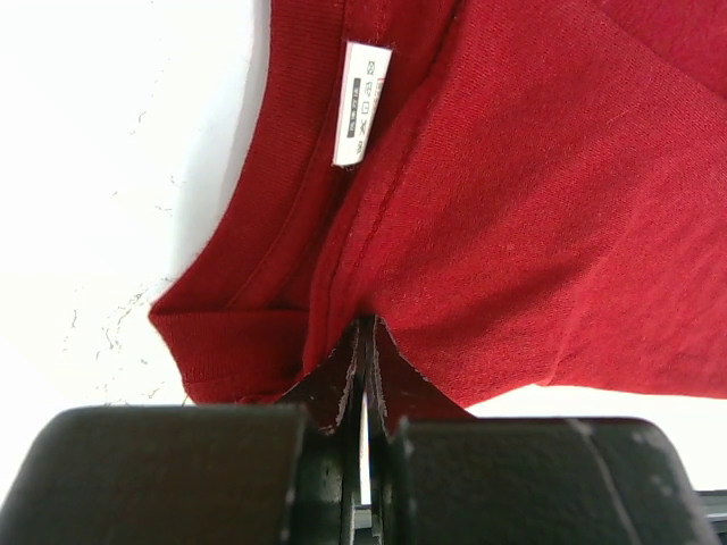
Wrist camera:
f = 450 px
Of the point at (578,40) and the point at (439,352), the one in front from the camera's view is the point at (578,40).
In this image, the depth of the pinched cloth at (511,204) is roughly 0.14 m.
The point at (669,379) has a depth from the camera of 0.23 m.
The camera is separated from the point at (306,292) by 0.13 m.
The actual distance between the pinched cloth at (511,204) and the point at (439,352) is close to 0.06 m.
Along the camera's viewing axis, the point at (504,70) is 0.12 m out.
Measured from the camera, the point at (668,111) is 0.14 m away.
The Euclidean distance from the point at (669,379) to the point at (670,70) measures 0.17 m.
